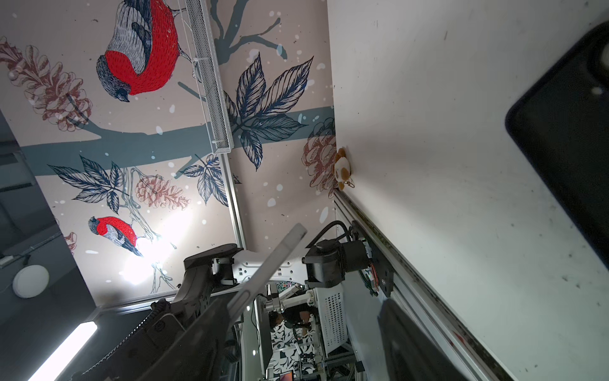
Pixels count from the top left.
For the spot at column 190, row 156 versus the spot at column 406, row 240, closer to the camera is the spot at column 406, row 240.
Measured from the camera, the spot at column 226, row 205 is 75.6 cm away.
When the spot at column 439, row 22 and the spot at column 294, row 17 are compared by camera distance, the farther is the spot at column 294, row 17.
